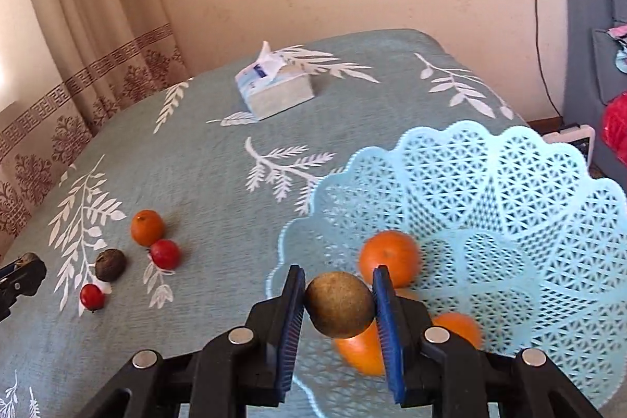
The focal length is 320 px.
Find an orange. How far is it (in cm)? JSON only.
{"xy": [395, 250], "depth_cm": 19.0}
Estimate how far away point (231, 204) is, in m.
0.316
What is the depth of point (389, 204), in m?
0.237
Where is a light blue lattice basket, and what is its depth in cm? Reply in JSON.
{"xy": [531, 245], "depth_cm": 19.0}
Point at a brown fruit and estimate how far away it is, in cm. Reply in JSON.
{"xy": [337, 299], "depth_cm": 10.6}
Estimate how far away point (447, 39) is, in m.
1.138
